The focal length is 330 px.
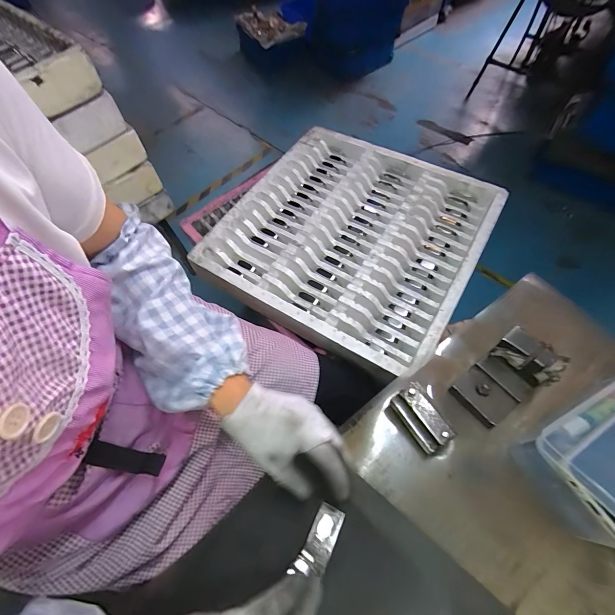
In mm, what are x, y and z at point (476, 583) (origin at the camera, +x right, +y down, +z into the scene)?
(167, 273, 322)

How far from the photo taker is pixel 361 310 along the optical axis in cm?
64.9

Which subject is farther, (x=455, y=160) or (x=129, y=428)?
(x=455, y=160)

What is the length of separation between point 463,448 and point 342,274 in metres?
0.426

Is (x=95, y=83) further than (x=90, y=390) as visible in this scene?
Yes

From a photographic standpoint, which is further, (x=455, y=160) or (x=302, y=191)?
(x=455, y=160)

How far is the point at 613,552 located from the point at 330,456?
1.026 ft

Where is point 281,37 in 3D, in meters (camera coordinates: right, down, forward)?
(-0.180, -1.888, 2.285)

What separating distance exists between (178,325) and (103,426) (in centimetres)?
12.9

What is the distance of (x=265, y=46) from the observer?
2.273m

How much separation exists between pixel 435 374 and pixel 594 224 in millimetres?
1730

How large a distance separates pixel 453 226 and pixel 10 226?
2.631 ft

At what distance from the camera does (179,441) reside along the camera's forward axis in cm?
43.5

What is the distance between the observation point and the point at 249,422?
31.0cm

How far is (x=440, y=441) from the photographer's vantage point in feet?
1.129

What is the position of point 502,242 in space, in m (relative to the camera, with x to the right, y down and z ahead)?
(1.045, -0.346, 1.746)

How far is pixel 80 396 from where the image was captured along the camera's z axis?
0.245m

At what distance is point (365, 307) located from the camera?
65.2 centimetres

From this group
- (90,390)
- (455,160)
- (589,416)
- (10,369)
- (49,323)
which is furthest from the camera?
(455,160)

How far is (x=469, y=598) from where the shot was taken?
316mm

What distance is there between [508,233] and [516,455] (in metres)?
1.696

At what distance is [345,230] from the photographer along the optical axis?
78.1 cm

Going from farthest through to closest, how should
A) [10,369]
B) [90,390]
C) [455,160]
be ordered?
1. [455,160]
2. [90,390]
3. [10,369]
